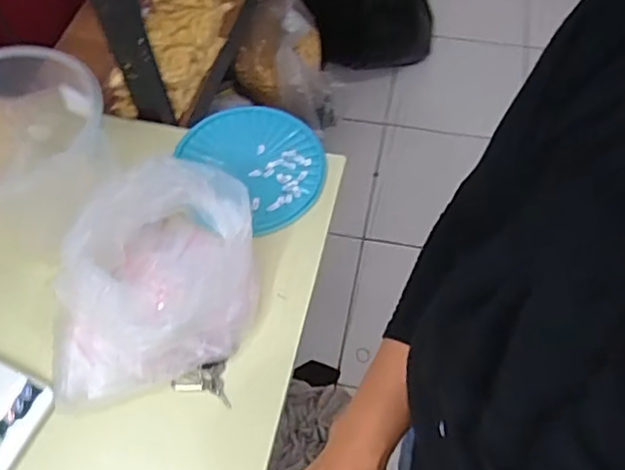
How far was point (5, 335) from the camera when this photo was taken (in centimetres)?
75.3

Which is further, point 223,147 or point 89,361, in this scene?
point 223,147

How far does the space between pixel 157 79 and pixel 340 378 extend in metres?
0.86

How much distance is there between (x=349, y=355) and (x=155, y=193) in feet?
2.97

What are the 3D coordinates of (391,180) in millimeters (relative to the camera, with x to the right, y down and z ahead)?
(226, -155, 1738)

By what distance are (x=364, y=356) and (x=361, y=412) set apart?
3.419 feet

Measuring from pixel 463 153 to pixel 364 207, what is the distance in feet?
1.16

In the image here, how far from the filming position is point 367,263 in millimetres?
1608

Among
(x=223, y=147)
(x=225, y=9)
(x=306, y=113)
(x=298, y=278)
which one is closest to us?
(x=298, y=278)

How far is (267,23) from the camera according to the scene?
149.5 centimetres

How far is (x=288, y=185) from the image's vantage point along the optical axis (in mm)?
817

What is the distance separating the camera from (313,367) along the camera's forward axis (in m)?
1.46

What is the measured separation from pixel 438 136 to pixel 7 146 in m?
1.28

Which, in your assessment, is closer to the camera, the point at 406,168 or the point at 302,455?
the point at 302,455

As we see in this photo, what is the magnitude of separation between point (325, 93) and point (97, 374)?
1.04 metres

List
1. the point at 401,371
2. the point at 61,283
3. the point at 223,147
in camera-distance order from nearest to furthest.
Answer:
1. the point at 401,371
2. the point at 61,283
3. the point at 223,147

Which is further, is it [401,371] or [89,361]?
[89,361]

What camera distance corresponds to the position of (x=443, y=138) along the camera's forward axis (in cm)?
180.4

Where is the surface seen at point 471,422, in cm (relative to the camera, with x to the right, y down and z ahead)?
(6.9, 8.1, 26.2)

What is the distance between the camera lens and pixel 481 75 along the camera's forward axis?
190.1cm

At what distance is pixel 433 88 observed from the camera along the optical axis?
1.87 m

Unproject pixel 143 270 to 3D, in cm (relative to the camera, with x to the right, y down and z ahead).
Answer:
(-20.3, 4.3, 73.3)

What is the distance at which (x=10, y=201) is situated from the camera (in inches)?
32.02
